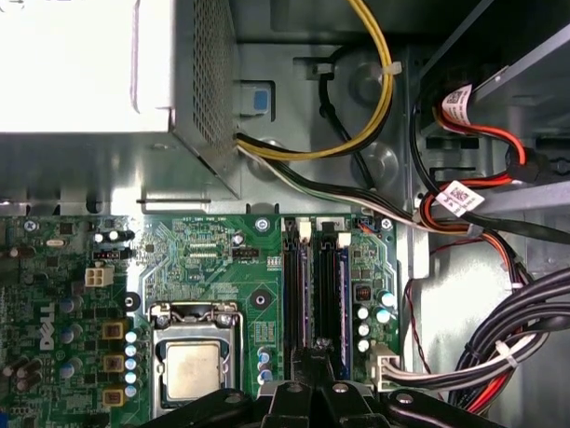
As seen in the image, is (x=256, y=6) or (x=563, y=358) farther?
(x=563, y=358)

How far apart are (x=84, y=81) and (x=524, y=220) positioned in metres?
0.184

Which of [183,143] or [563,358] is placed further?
[563,358]

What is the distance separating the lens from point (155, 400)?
0.203 meters

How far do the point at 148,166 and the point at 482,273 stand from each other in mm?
217

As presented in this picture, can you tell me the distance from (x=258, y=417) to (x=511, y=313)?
0.419ft

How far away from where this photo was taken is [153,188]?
0.172 m

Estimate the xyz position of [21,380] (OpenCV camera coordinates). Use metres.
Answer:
(-0.147, 0.093, 0.204)

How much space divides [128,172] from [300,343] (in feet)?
0.437

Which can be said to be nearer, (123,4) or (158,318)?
(123,4)

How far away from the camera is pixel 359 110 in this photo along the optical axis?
233 millimetres

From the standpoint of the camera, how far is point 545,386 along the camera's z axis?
0.777 ft

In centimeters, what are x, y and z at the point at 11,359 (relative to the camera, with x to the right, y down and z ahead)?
(-15.5, 8.2, 20.7)

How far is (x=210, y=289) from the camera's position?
21.3 cm

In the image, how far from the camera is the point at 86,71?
75mm

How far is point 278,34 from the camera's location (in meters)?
0.223

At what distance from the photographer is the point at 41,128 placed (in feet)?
0.245
